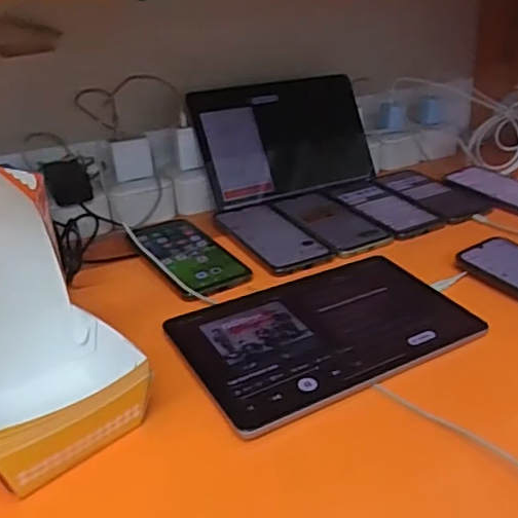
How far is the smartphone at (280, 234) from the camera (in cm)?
69.4
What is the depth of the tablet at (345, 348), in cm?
54.0
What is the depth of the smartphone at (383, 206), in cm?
78.2
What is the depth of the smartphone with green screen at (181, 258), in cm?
65.8
